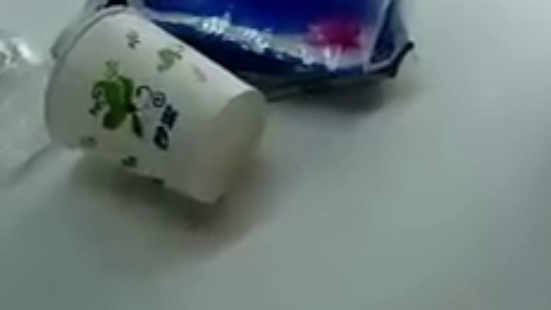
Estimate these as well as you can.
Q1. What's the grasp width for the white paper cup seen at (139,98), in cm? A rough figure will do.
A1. Somewhere near 6 centimetres.

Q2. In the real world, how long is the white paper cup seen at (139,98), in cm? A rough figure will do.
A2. Best guess, 10 centimetres.

